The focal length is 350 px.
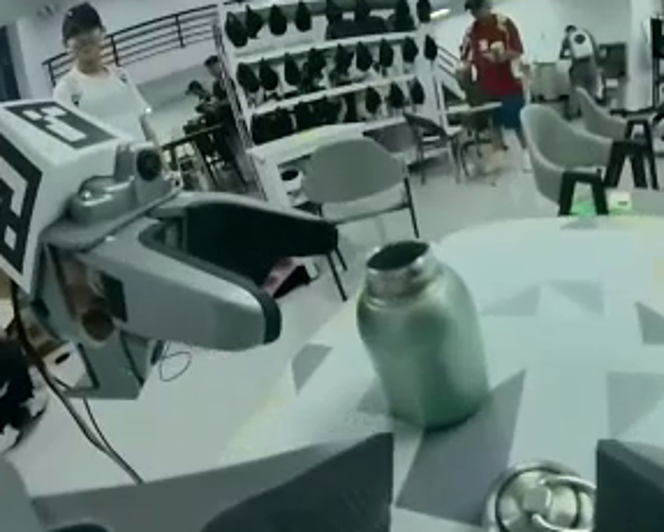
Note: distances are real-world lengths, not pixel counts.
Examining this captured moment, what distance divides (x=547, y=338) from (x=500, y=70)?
9.162 feet

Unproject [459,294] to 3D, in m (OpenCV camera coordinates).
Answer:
(0.070, 0.017, 0.188)

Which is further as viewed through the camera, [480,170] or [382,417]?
[480,170]

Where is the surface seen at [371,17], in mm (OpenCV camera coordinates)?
(181, -2320, 2956)

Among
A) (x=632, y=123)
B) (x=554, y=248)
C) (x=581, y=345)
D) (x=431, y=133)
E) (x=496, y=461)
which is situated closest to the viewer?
(x=496, y=461)

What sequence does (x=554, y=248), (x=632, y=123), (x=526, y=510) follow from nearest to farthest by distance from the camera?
1. (x=526, y=510)
2. (x=554, y=248)
3. (x=632, y=123)

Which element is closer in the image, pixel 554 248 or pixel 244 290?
pixel 244 290

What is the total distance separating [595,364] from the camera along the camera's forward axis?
0.197 meters

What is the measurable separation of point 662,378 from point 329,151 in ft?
4.571

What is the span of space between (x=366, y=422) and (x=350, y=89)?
10.897ft

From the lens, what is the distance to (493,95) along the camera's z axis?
2409mm

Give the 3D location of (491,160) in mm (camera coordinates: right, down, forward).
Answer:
(1602, -1147, 3313)

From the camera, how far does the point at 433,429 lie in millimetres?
216

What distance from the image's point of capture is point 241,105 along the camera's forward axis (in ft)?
9.448

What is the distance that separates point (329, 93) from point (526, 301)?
3183 millimetres

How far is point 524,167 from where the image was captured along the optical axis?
112.61 inches

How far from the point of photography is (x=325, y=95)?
120.08 inches

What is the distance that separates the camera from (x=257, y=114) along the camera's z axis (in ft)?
9.639

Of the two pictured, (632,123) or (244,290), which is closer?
(244,290)

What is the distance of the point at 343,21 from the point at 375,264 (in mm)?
3489

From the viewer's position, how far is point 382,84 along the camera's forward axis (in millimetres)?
3177

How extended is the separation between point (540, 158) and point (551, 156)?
0.216 m

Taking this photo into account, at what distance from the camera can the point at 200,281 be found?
0.452 ft
